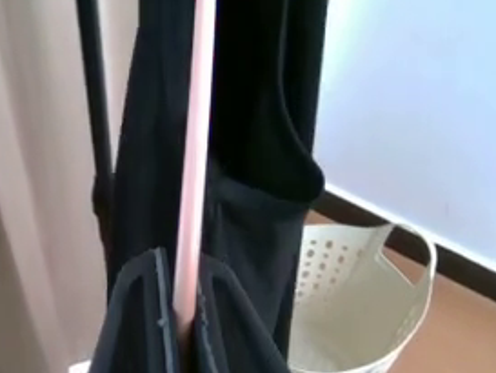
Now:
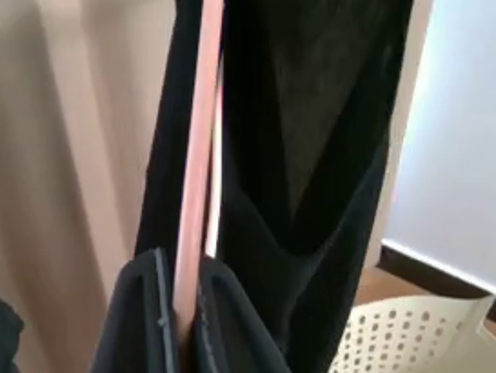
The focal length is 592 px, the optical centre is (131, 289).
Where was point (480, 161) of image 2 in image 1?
[384, 89]
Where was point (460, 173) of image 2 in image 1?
[365, 102]
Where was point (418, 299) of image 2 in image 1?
[323, 228]
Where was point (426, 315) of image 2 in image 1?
[329, 243]
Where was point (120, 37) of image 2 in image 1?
out of view
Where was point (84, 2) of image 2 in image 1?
out of view
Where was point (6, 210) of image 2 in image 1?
out of view
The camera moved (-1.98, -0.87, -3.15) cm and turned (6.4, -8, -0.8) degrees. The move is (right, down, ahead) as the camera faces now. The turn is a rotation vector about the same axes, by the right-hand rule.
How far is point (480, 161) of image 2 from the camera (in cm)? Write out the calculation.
Same point in image 1: (384, 89)
Lens distortion: small
With the camera's turn undone = (384, 89) rotated by (-6.4, 8, 0.8) degrees = (481, 153)
Shift in y = 153 - 161 = -8 px, too small to triangulate
Depth ≈ 132.2 cm
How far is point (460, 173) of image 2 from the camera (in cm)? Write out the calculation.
Same point in image 1: (365, 102)
Lens distortion: small
With the camera's turn undone = (365, 102) rotated by (-6.4, 8, 0.8) degrees = (460, 167)
Shift in y = 167 - 173 = -6 px, too small to triangulate
Depth ≈ 137.5 cm
